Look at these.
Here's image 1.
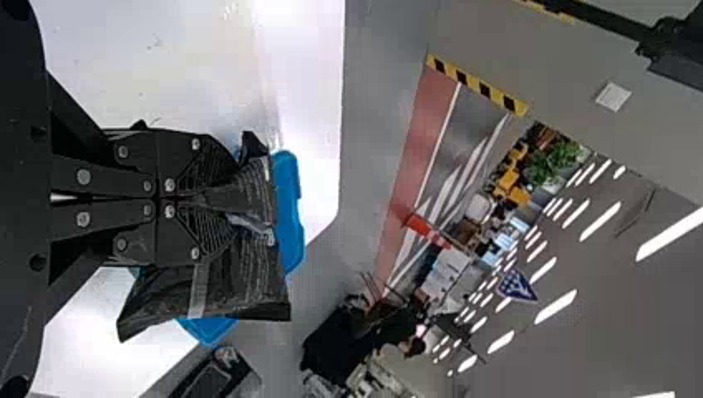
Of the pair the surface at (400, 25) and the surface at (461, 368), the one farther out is the surface at (461, 368).
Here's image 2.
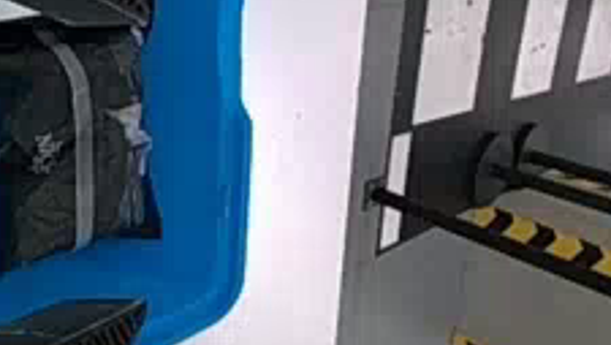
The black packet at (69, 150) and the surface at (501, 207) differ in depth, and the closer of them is the black packet at (69, 150).
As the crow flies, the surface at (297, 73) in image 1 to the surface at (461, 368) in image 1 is 8.35 m.
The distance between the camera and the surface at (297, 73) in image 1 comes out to 0.51 m.
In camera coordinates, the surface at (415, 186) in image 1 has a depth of 4.62 m.
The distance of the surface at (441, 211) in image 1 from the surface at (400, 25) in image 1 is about 5.41 m.
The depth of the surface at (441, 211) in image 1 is 7.16 m.
